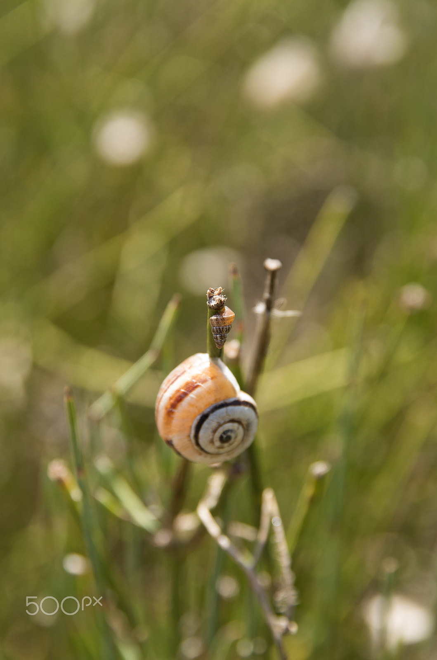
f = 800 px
Input: camera to the green plant stem located at (256, 369) distance pls
Output: ~0.115 m
Input: The small snail shell located at (205, 411): how wide?
Output: ~0.014 m
Input: How far away from the viewer does the small snail shell located at (205, 411) sit?
Output: ~0.103 m
